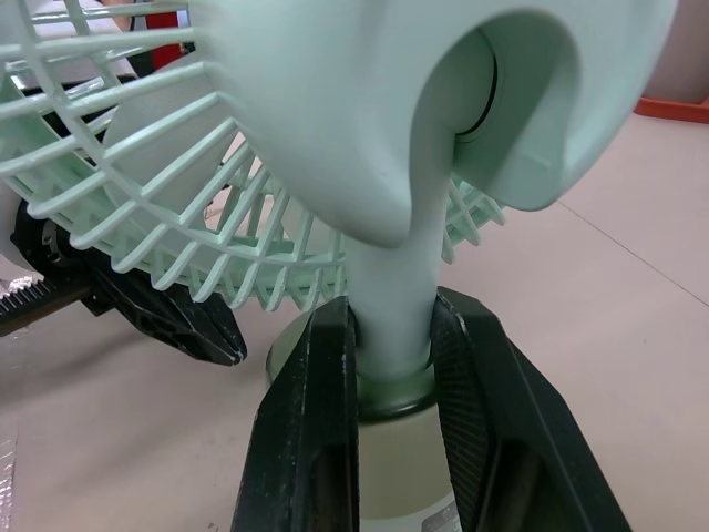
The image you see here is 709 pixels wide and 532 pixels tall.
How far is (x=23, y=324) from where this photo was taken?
0.169 m

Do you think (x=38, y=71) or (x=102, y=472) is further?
(x=102, y=472)

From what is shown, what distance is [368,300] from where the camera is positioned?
81 millimetres

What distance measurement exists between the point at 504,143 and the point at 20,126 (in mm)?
75

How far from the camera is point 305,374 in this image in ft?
0.221

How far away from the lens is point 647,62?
0.186 ft

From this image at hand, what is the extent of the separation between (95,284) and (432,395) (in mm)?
154

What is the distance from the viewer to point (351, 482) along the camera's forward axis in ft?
0.202

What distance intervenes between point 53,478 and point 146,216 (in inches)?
6.61

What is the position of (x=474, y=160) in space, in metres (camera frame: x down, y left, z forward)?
(-0.017, -0.019, 0.068)

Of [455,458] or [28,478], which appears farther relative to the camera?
[28,478]

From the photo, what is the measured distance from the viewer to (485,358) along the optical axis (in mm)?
67

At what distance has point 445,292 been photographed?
0.089 meters

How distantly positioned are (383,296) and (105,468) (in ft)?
0.557

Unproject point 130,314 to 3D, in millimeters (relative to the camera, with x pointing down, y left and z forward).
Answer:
(19, 90, 172)

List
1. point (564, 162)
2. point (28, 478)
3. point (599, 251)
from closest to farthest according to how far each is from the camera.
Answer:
1. point (564, 162)
2. point (28, 478)
3. point (599, 251)

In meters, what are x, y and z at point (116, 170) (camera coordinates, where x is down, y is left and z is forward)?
(-0.015, 0.038, 0.069)

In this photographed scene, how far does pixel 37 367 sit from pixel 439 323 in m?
0.232

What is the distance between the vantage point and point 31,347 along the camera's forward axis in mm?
232

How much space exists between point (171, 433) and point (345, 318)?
6.03 inches

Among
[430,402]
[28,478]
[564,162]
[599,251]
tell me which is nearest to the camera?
[564,162]

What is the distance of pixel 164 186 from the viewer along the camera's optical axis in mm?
72

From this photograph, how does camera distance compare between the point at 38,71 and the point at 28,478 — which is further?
the point at 28,478
